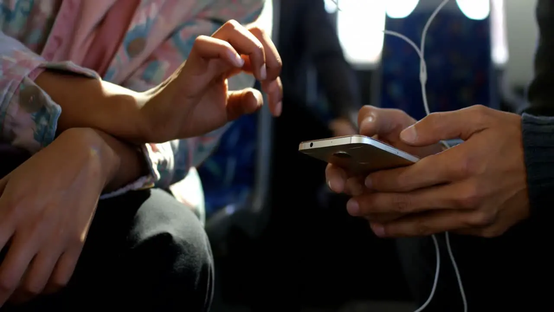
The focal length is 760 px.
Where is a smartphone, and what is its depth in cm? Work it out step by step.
Position in the image: (358, 153)
Endpoints: (299, 146), (417, 160)
Size in pixels = sqrt((417 - 299)^2 + (160 - 146)^2) = 119 px
True size: about 8.5 cm
Depth = focal length * true size / size in pixels = 760 * 8.5 / 119 = 54.3 cm
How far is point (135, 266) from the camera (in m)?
0.533
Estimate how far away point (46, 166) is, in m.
0.503
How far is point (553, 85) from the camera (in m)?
0.673
